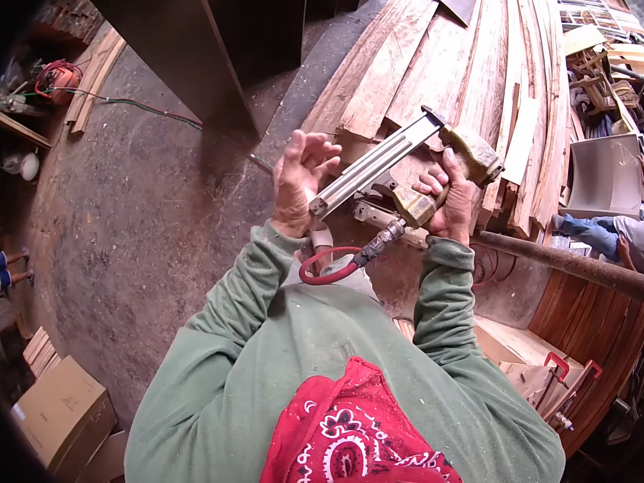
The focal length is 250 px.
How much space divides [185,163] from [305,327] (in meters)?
1.292

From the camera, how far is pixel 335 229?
1357mm

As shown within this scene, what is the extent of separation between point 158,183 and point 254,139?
25.65 inches

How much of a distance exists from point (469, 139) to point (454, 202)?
0.116 m

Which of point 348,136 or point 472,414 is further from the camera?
point 348,136

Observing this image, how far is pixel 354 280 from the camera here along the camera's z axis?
67.7 centimetres

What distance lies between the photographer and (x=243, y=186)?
4.136ft

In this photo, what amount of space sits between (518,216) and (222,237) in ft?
5.153

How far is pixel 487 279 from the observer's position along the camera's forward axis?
56.00 inches

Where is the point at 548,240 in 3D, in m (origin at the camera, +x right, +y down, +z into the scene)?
(1.529, 0.001, 1.167)

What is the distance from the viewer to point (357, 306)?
41.5 cm

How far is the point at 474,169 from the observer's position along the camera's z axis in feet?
1.041

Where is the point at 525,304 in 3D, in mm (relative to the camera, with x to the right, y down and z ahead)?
(1672, 543, 1502)

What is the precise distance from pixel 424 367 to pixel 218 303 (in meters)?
0.276

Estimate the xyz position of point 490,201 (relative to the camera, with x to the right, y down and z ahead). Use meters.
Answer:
(0.717, -0.170, 0.880)

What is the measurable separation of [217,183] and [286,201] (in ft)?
3.596

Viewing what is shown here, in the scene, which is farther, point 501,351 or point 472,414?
point 501,351

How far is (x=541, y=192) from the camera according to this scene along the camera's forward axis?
35.55 inches

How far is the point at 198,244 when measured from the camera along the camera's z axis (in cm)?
129.3

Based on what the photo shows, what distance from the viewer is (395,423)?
0.456 feet
